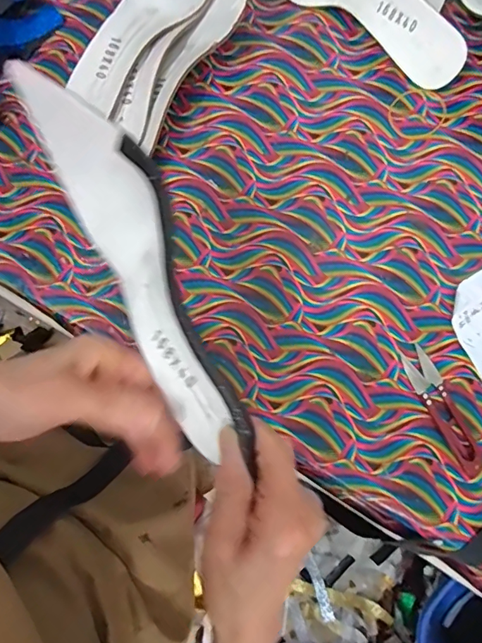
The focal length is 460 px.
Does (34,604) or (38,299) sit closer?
(34,604)

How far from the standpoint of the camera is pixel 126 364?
0.306m

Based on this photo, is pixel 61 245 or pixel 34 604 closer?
pixel 34 604

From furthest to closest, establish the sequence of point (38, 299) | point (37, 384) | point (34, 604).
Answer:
point (38, 299)
point (34, 604)
point (37, 384)

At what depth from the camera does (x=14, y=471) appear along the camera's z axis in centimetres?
49.4

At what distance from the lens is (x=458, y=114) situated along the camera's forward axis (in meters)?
0.464

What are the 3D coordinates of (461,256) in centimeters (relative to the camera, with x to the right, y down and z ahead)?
(20.8, -6.1, 43.3)

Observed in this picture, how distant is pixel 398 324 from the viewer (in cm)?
42.3

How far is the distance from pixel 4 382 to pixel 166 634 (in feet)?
1.100

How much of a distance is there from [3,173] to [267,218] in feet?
0.854

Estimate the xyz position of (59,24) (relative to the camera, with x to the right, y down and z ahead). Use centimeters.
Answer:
(-18.7, -30.7, 48.5)

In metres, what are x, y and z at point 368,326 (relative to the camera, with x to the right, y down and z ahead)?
(0.117, 0.005, 0.423)

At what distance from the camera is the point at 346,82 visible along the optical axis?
47.3 cm

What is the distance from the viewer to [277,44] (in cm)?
48.3

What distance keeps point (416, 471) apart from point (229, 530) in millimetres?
217

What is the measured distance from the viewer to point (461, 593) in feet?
3.251

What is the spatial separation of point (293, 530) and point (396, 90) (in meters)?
0.433

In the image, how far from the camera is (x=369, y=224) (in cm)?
44.2

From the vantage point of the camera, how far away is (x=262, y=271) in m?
0.435

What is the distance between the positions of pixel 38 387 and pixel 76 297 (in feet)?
0.556

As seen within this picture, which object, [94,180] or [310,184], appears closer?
[94,180]

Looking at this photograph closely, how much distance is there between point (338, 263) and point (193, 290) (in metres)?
0.139

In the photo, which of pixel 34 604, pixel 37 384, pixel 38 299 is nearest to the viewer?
pixel 37 384
